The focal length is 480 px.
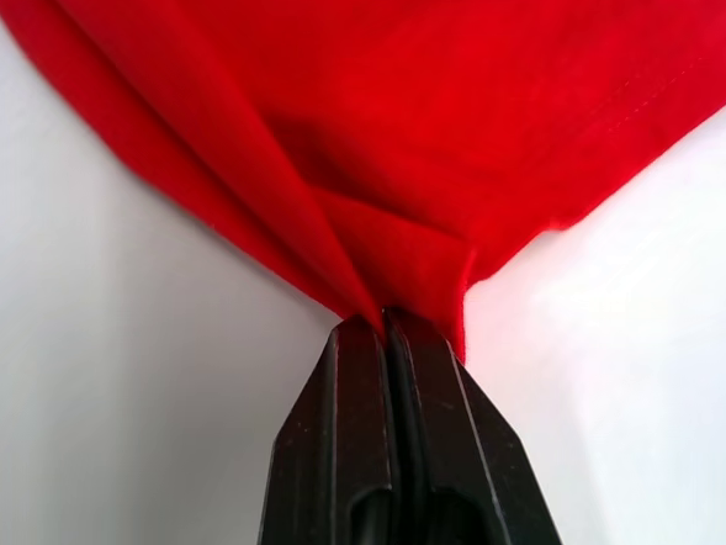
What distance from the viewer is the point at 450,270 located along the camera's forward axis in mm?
90

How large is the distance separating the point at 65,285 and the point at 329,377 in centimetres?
7.0

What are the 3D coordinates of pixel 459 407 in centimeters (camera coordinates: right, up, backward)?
(1.3, -1.8, -6.5)

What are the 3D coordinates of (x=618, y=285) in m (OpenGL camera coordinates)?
(0.059, -0.003, -0.112)

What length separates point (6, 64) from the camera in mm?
115

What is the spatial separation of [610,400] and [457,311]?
0.153 feet

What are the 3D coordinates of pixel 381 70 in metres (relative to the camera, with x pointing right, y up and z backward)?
(0.004, 0.046, -0.109)

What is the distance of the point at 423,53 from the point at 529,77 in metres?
0.025

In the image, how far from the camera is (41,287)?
0.103 metres

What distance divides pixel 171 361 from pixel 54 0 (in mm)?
91

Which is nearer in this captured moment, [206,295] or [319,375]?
[319,375]

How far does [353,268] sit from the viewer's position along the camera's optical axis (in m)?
0.088

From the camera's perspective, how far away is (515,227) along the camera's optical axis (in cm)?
10.3

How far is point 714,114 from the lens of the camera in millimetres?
116

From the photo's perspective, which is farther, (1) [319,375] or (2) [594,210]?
(2) [594,210]

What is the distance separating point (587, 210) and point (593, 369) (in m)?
0.035

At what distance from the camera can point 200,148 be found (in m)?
0.097

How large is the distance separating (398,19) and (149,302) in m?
0.086

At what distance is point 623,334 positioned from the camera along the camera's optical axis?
109 millimetres

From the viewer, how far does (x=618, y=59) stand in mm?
115

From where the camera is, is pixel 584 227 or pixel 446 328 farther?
pixel 584 227
